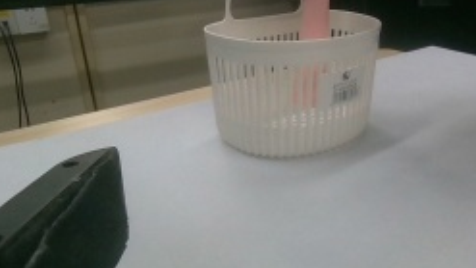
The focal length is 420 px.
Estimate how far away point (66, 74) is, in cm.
138.3
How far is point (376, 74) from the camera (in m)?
0.556
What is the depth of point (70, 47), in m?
1.363
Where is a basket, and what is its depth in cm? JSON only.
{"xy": [291, 83], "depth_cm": 31.9}
